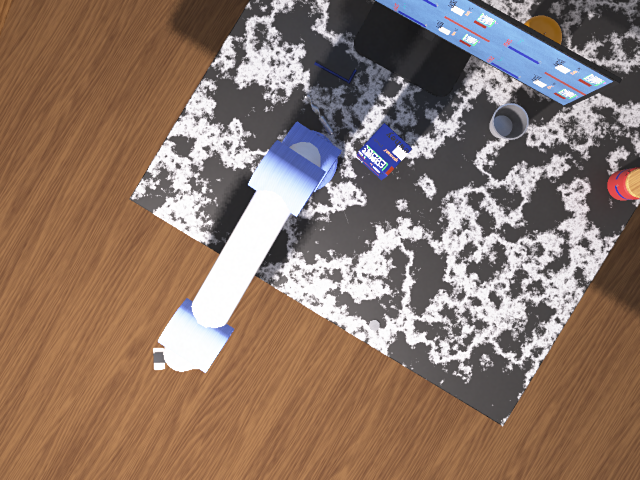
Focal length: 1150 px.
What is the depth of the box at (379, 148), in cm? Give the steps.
Actual size ≈ 6.9 cm
Opposite edges: (369, 139), (397, 164)
Apparent size = √((397 − 369)² + (164 − 139)²) = 38 px
Distance from the camera = focal length × actual size ÷ apparent size = 1150 × 6.9 ÷ 38 = 208.8 cm
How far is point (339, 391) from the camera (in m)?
3.030
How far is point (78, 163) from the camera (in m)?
3.022
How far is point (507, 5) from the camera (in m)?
2.297
